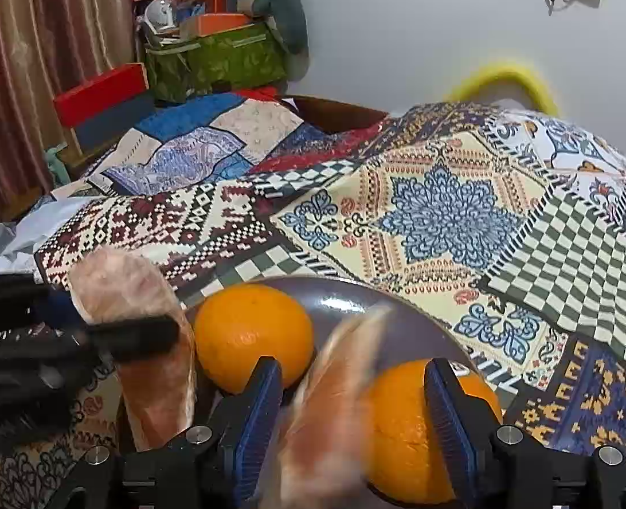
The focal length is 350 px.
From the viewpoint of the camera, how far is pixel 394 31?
1132 millimetres

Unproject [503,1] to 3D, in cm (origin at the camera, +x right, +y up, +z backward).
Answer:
(58.6, 85.6, -82.0)

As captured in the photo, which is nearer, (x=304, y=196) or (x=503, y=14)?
(x=304, y=196)

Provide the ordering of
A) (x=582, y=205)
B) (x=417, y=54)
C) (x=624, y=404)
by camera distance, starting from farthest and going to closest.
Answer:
1. (x=417, y=54)
2. (x=582, y=205)
3. (x=624, y=404)

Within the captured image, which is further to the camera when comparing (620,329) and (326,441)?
(620,329)

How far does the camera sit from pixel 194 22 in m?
1.129

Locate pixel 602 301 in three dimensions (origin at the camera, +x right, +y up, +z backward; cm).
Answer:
(22.9, -3.3, -21.1)

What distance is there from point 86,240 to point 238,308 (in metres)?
0.211

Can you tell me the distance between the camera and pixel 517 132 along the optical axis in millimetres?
348

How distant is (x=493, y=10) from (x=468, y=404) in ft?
4.217

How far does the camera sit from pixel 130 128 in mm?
903

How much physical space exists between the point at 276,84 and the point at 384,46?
1.890 ft

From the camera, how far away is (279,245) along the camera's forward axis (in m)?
0.278

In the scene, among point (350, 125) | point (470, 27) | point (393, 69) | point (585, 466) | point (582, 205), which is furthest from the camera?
point (393, 69)

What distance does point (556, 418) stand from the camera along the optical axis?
144 mm

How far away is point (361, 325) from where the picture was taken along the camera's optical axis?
6.57 inches

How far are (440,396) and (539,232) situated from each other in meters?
0.266

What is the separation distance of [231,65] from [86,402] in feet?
4.628

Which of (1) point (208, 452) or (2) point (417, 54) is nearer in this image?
(1) point (208, 452)

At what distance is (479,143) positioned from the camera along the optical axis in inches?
13.40

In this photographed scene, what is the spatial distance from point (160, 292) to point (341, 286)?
11.5 centimetres

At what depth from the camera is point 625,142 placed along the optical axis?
805 mm

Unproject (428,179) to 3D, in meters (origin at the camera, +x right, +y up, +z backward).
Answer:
(0.111, 0.075, -0.330)
